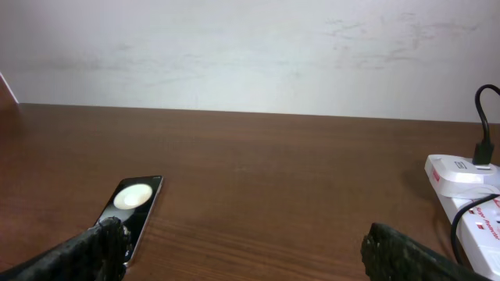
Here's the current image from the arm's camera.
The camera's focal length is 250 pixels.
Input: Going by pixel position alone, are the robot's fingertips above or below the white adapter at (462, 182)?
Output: below
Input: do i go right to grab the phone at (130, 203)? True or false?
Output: false
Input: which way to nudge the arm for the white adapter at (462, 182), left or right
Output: right
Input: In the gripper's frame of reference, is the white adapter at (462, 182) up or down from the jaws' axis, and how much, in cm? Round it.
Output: down 9 centimetres
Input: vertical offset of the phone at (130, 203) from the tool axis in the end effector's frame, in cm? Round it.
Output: down 17 centimetres
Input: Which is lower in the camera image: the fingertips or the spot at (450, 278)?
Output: the spot at (450, 278)
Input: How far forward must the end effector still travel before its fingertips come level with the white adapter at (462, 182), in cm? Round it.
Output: 17 centimetres
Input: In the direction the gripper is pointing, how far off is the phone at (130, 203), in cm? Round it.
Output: 22 centimetres
